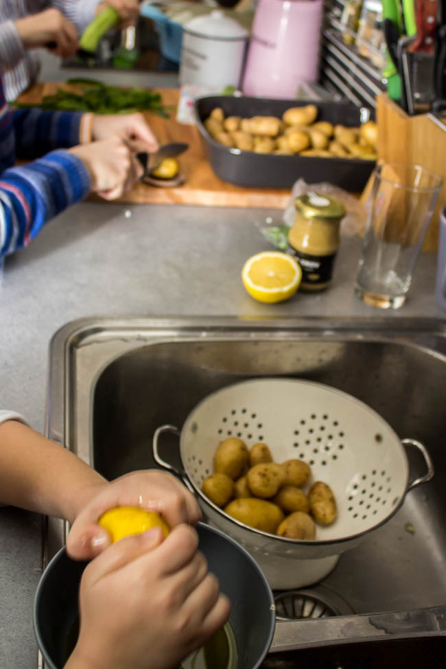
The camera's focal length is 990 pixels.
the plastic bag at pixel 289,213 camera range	124 cm
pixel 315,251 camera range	111 cm
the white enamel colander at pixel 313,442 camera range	104 cm
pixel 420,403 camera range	109 cm
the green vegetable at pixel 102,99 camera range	160 cm
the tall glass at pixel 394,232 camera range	112 cm
